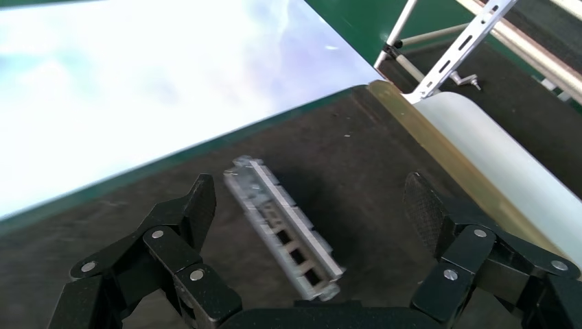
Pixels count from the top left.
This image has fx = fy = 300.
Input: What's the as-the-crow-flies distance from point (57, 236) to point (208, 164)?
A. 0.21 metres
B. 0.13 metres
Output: B. 0.13 metres
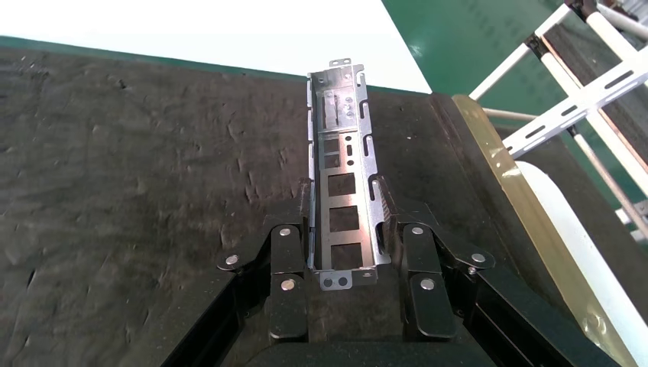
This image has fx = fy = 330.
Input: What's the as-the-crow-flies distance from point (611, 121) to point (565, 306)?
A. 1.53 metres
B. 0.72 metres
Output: B. 0.72 metres
